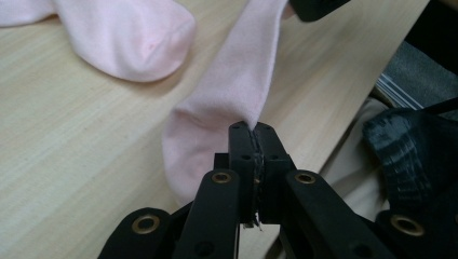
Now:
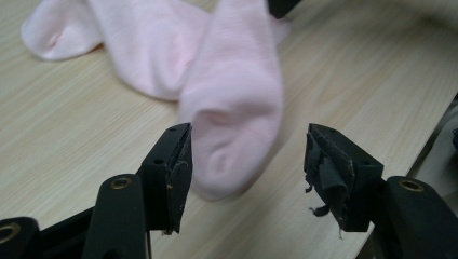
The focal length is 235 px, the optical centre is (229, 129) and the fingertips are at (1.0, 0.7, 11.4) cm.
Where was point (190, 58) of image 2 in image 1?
[154, 42]
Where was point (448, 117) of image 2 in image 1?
[362, 111]
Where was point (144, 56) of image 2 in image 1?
[105, 35]
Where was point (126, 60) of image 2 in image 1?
[86, 37]
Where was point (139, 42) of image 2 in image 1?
[100, 20]
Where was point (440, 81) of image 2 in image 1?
[358, 83]
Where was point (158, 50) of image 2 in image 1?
[120, 30]
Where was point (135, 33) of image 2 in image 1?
[95, 10]
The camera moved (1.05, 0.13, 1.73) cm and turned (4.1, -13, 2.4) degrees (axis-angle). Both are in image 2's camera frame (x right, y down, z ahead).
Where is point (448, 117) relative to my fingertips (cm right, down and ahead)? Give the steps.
Match in image 1: (362, 111)
Lens distortion: small
With the camera's turn undone = (362, 111) rotated by (-4.1, 13, -2.4) degrees = (443, 118)
Parallax in x = 443 − 448 = -5 px, too small to triangulate
Depth ≈ 17.8 cm
Right of the camera ≈ 16.8 cm
Down from the camera ≈ -1.0 cm
From the fingertips = (right, down, depth) − fingertips = (16.8, -1.0, 17.8) − (1.0, 0.7, 11.4) = (15.8, -1.7, 6.4) cm
Would closing now pinch that exact spot? no
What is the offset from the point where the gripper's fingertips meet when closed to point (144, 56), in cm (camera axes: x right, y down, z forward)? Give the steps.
Match in image 1: (105, 35)
Lens distortion: small
With the camera's turn undone = (105, 35) rotated by (-4.1, 13, -2.4) degrees = (166, 65)
Parallax in x = 166 − 144 = 22 px
Pixels from centre = 166 − 229 = -63 px
Depth = (focal length × move right − pixels from centre × move ahead) / parallax = (235 × 1.05 − (-63) × 1.73) / 22 = (246.75 − (-108.99)) / 22 = 355.74 / 22 = 16.2 cm
Right of the camera = (x − centre x) × depth / focal length = (144 − 229) × 16.2 / 235 = -5.9 cm
Down from the camera = (y − centre y) × depth / focal length = (56 − 129) × 16.2 / 235 = -5.0 cm
From the fingertips = (right, down, depth) − fingertips = (-5.9, -5.0, 16.2) − (1.0, 0.7, 11.4) = (-6.9, -5.7, 4.8) cm
Would closing now pinch that exact spot? no
